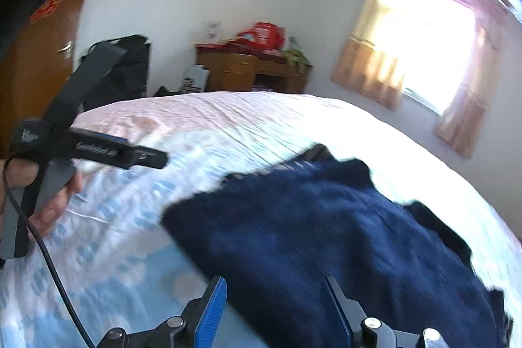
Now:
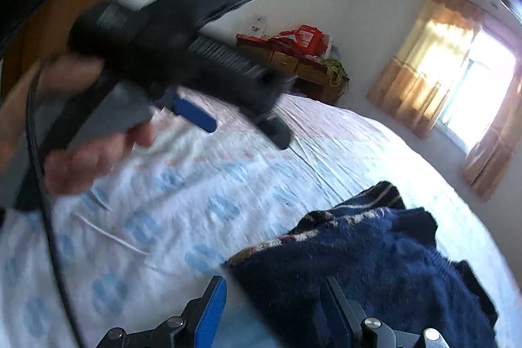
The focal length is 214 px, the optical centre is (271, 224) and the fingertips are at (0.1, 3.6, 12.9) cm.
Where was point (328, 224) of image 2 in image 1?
[233, 179]
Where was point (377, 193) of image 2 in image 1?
[306, 153]
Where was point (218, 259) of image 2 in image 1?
[157, 218]
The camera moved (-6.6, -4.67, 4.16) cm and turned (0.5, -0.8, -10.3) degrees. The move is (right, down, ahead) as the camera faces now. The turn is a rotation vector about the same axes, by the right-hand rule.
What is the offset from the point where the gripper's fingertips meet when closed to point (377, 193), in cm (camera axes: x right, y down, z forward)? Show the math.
Same point in image 1: (306, 153)
Lens distortion: too large to triangulate
Estimated depth: about 25.8 cm
Right of the camera: about 14.2 cm
Down from the camera: about -4.2 cm
Offset = (right, down, depth) - fingertips = (14.2, -4.2, 25.8) - (0.1, 3.6, 12.9) = (14.1, -7.8, 12.9) cm
Would the fingertips close on that exact spot? no
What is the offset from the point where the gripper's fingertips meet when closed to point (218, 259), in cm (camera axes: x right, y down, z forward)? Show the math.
Same point in image 1: (157, 218)
Lens distortion: too large to triangulate
Estimated depth: about 13.7 cm
Right of the camera = (x - centre x) * depth / focal length = (218 - 271) * 13.7 / 214 = -3.4 cm
Down from the camera = (y - centre y) * depth / focal length = (259 - 224) * 13.7 / 214 = 2.2 cm
Offset = (right, down, depth) - fingertips = (-3.4, 2.2, 13.7) - (0.1, 3.6, 12.9) = (-3.5, -1.4, 0.8) cm
Would the fingertips close on that exact spot? maybe
